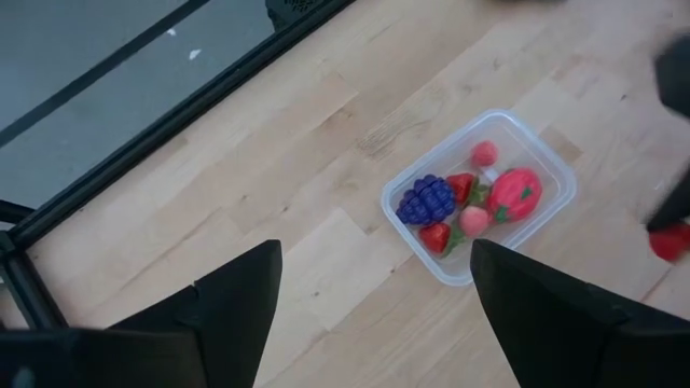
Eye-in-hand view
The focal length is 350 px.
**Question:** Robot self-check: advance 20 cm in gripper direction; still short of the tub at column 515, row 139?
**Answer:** yes

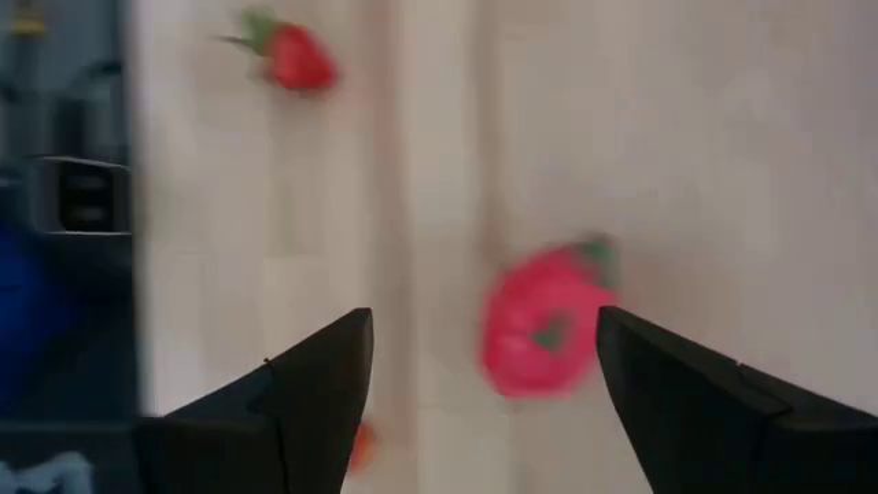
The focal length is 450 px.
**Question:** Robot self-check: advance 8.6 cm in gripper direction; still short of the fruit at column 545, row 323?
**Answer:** no

